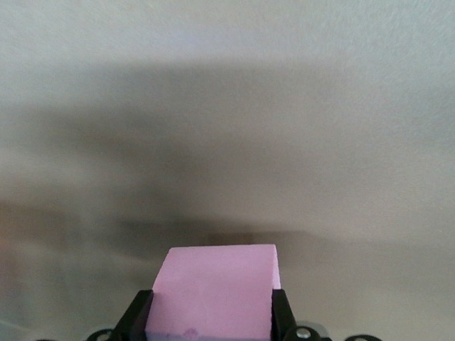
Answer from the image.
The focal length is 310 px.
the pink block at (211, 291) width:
56 mm
